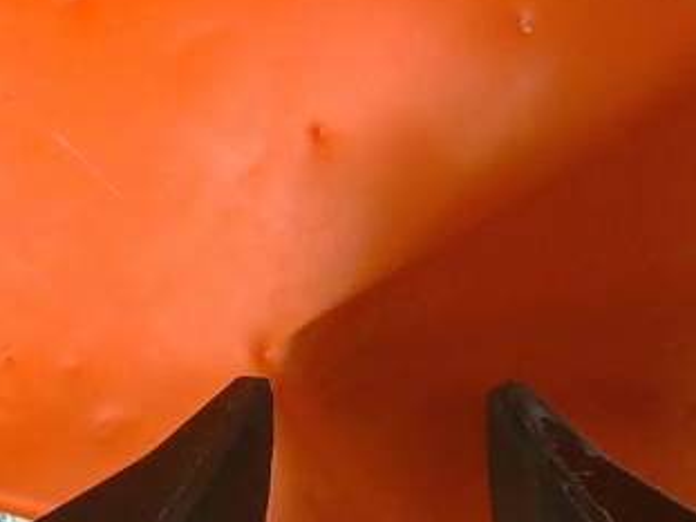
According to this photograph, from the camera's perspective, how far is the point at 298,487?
15.8 cm

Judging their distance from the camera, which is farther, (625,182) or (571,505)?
(625,182)

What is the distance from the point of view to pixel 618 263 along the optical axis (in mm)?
141

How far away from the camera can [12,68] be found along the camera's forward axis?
0.154m

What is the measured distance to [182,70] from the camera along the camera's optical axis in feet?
0.492

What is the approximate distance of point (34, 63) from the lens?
154 millimetres

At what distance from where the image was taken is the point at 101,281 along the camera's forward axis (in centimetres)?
15.8

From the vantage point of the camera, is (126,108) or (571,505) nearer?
(571,505)

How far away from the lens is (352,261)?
150 millimetres

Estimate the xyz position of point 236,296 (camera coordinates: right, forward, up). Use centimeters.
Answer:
(-1.8, 15.4, -0.6)

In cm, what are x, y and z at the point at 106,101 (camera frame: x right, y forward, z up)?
(-3.8, 15.3, 2.5)

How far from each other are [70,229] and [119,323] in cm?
1.7

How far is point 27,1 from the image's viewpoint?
152 mm

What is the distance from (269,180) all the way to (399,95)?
0.078 feet

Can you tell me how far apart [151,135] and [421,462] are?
0.067m

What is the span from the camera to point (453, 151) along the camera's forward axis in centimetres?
14.4

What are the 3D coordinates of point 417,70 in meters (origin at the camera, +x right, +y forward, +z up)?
(0.010, 0.143, 0.028)

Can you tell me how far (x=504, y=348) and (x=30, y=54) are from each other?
8.7cm

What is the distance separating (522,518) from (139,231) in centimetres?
7.8

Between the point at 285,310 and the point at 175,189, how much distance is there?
2.6cm

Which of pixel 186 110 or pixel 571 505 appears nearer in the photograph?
pixel 571 505
